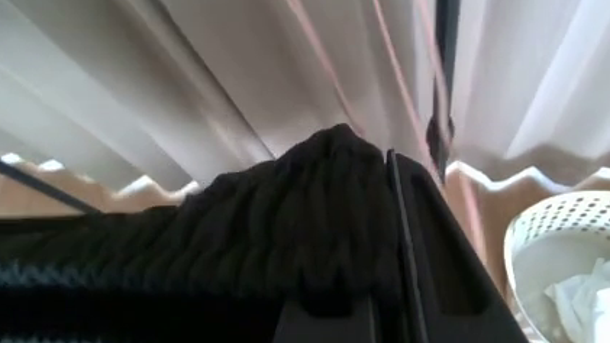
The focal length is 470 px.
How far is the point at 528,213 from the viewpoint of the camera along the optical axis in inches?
40.25

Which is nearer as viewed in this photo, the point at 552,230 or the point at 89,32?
the point at 89,32

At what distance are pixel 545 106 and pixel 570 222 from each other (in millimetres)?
329

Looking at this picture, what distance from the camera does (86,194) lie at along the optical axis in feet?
5.003

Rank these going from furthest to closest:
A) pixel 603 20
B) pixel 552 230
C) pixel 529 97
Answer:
pixel 552 230, pixel 529 97, pixel 603 20

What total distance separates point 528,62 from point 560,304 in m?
0.620

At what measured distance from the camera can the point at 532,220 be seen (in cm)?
107.6

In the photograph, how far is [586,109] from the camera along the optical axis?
100.2cm

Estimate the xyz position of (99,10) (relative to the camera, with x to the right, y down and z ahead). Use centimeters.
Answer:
(-32.8, -25.8, 78.8)

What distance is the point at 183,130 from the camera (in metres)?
1.152

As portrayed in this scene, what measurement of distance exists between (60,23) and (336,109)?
54.7 centimetres

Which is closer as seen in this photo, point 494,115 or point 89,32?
point 89,32

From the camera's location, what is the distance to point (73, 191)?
1491 millimetres

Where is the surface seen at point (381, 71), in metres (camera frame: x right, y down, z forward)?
(0.152, -0.192, 0.907)

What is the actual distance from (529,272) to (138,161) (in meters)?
1.096

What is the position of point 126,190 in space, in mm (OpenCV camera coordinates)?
(-550, 62, 1507)

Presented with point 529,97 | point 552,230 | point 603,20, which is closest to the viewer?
point 603,20

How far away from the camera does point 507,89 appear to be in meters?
0.946

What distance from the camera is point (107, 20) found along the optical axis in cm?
81.0

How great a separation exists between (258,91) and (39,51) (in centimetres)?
40.1

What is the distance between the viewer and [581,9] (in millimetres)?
736

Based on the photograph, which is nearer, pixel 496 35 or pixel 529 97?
pixel 496 35

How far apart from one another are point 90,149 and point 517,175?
1.196 metres
